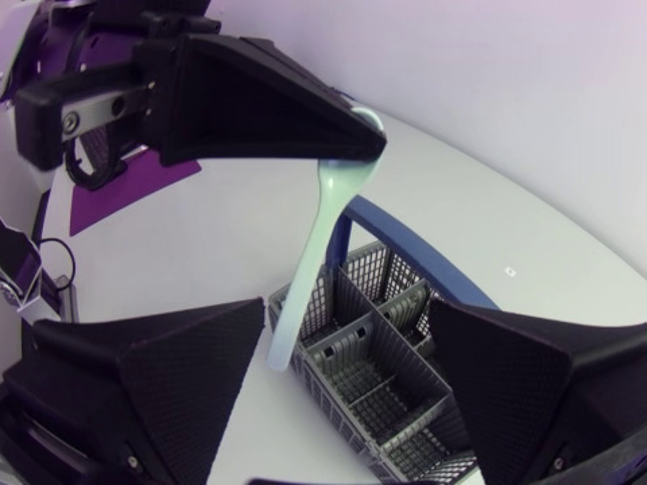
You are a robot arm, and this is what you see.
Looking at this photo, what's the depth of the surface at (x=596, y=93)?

351 mm.

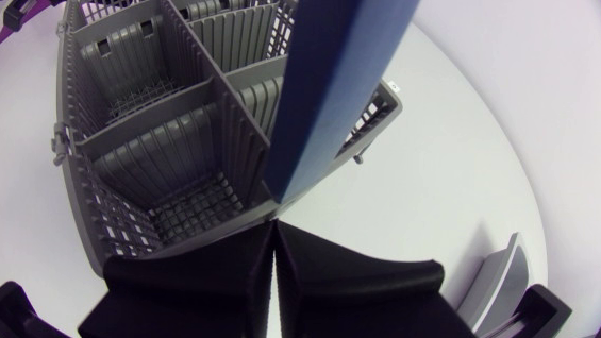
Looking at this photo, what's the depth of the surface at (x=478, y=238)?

255 mm.

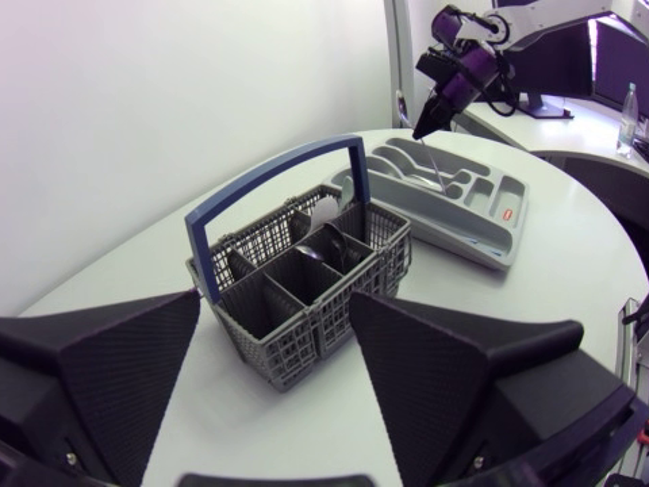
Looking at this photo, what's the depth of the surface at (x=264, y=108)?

754 mm.

